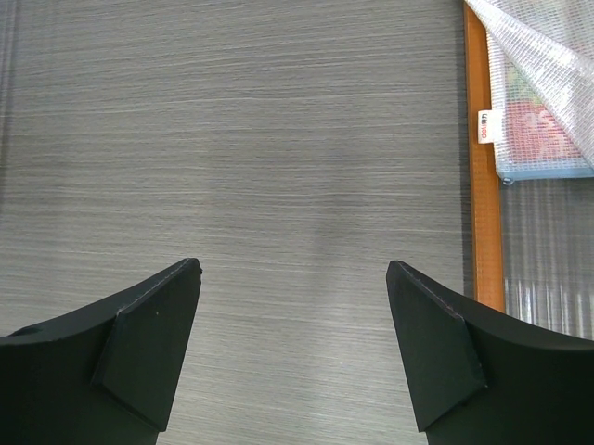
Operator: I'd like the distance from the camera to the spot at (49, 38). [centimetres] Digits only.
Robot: 42.4
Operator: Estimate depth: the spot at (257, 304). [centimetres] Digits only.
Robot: 34.8
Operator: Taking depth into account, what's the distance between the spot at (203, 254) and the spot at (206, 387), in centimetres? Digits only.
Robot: 13.0
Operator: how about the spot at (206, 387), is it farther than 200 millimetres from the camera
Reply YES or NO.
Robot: YES
